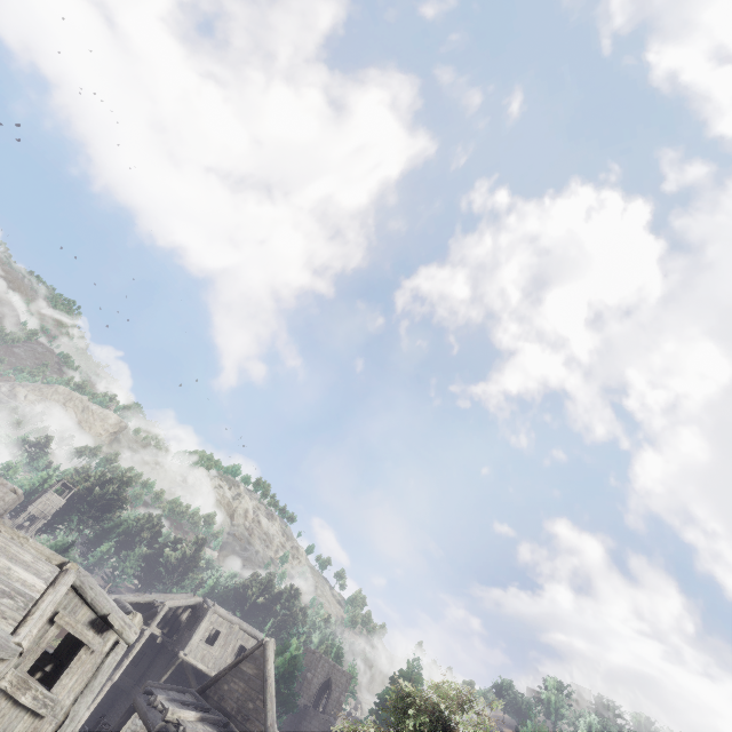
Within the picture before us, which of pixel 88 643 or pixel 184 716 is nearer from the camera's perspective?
pixel 88 643

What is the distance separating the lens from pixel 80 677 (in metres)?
8.89

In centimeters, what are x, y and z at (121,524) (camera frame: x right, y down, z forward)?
(-4962, 3219, 7438)

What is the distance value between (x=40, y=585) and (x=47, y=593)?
30 cm

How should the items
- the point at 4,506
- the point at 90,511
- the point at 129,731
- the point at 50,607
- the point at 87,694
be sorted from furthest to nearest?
the point at 90,511
the point at 4,506
the point at 129,731
the point at 87,694
the point at 50,607

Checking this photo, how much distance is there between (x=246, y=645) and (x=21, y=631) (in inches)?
930

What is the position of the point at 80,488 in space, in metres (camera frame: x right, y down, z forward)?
(-58.23, 25.09, 74.69)

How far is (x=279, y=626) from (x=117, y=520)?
3897cm

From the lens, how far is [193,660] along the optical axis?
77.9 ft

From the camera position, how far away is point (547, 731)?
3089cm

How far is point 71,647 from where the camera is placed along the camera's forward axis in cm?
1201

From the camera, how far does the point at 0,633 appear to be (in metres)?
6.95

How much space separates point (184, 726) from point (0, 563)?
35.1 ft

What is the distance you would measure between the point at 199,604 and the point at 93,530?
7334cm

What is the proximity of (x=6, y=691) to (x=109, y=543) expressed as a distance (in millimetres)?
73187

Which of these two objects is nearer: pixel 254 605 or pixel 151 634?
pixel 151 634

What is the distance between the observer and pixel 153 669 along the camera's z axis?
24.7m

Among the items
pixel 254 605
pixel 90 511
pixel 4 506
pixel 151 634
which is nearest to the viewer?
pixel 151 634

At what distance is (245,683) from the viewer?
645 inches

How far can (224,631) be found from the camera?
2539cm

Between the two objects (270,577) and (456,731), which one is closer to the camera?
(456,731)

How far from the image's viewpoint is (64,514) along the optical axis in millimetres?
74000

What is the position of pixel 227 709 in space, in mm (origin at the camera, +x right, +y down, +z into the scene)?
(-6081, 15040, 16016)
